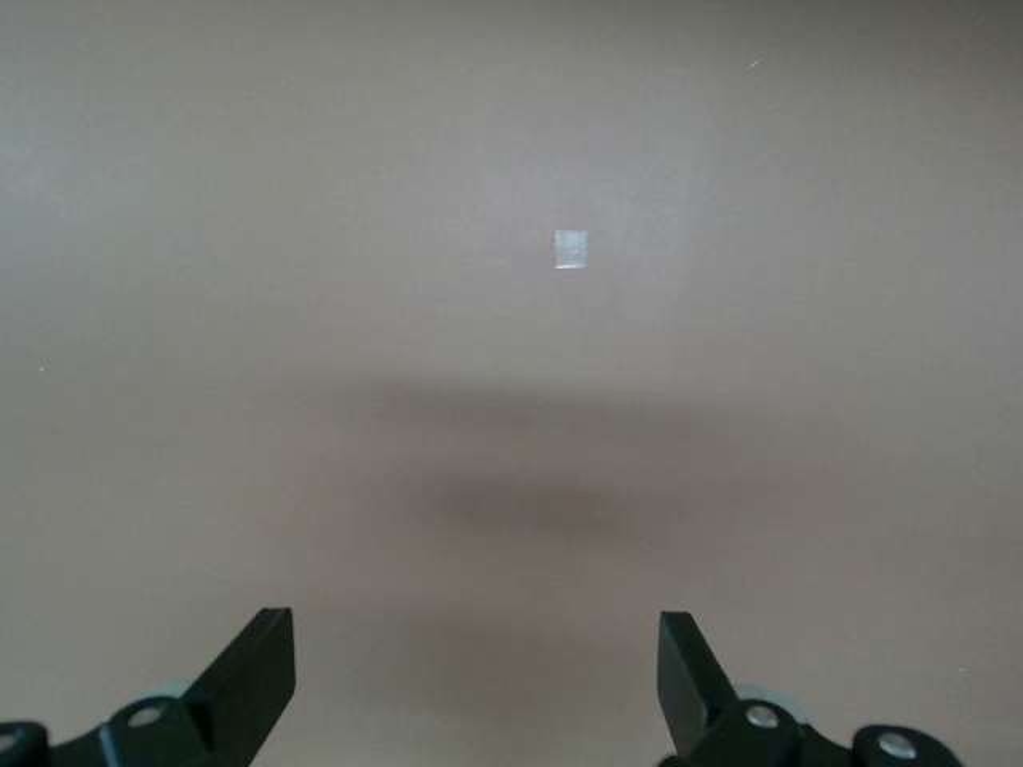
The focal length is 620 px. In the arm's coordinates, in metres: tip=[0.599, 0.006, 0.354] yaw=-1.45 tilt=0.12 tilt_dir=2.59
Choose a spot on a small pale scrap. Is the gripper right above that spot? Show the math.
Small pale scrap: at (569, 240)
Spot straight below the gripper: (537, 386)
Error right in the image ≈ 0.027 m
Error up in the image ≈ 0.118 m
Image right, in the arm's axes = (cos(yaw), sin(yaw)) = (cos(-1.45), sin(-1.45)) = (0.121, -0.993)
Image up, in the arm's axes = (-sin(yaw), cos(yaw)) = (0.993, 0.121)
Move = error right × image right + error up × image up = 0.027 × (0.121, -0.993) + 0.118 × (0.993, 0.121) = (0.120, -0.013) m
Goal = tip + move = (0.599, 0.006) + (0.120, -0.013) = (0.719, -0.007) m
Distance to move = √(0.120² + (-0.013)²) = 0.121 m
Lined up (within 0.02 m)? 0.121 ≥ 0.02, so no
